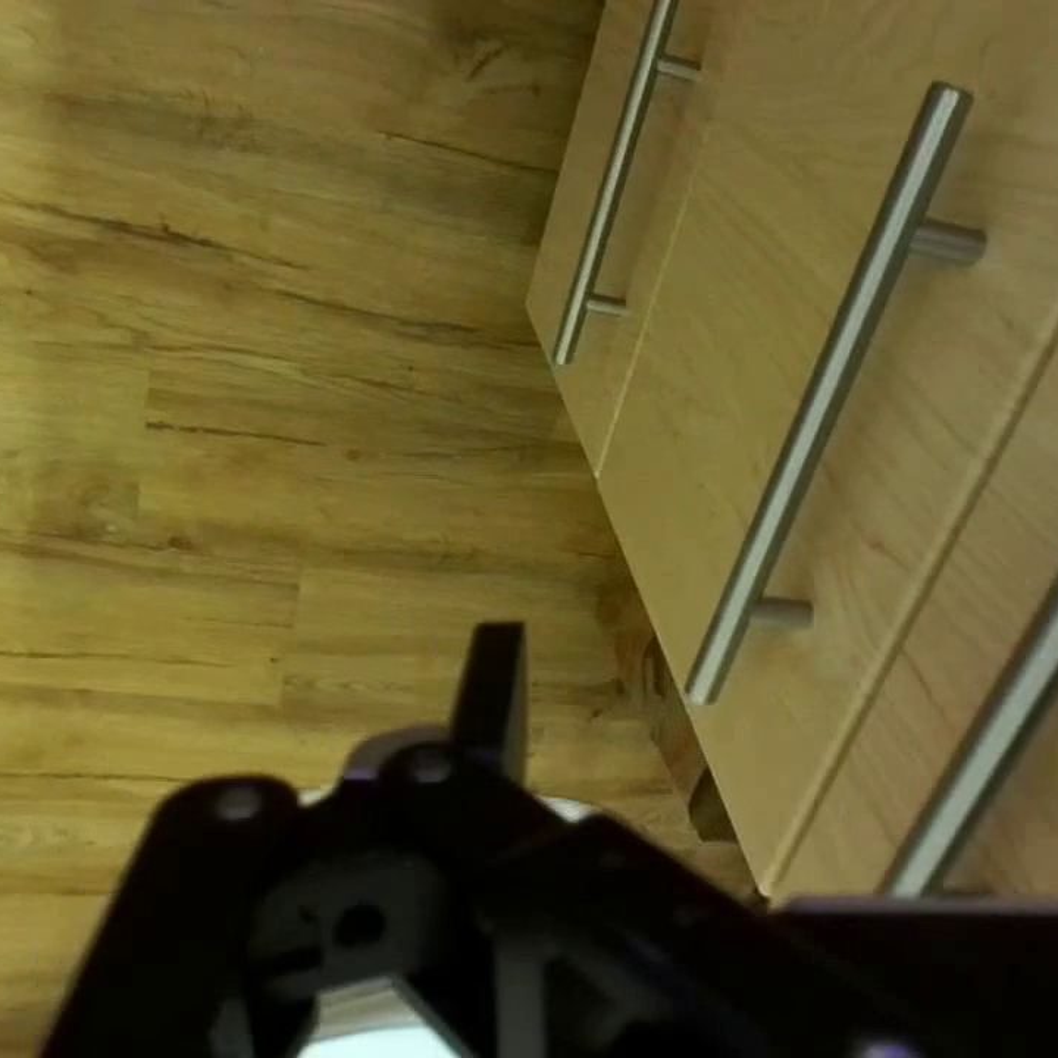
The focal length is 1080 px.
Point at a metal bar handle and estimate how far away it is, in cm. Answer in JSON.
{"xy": [656, 63], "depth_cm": 54.9}
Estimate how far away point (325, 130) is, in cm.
84.5
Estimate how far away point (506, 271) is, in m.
0.93
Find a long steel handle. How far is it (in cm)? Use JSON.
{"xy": [942, 112], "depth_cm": 27.7}
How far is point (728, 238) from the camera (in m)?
0.46
